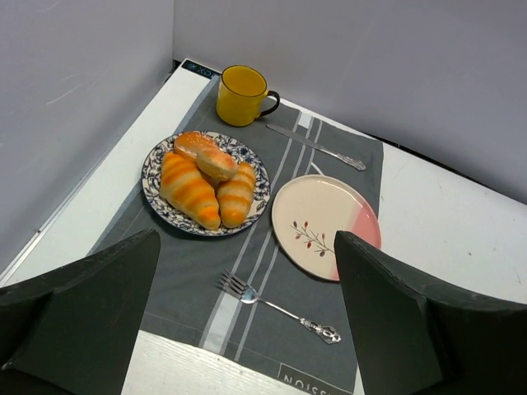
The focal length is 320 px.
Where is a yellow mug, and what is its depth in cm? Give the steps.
Pixel: (241, 95)
Endpoints: (226, 68), (255, 119)
Size in the image = √((255 − 226)² + (119 − 68)²) = 59 px
Real size ≈ 11.0 cm
Distance from the camera = focal length × real size ÷ size in the image = 320 × 11.0 ÷ 59 = 59.7 cm
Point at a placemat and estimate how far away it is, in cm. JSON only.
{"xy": [189, 271], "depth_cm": 47.1}
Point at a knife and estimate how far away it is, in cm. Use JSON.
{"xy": [317, 147], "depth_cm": 67.9}
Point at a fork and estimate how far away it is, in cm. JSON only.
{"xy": [275, 306], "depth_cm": 47.8}
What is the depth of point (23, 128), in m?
0.386
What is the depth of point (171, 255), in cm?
47.7
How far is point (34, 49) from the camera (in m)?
0.358
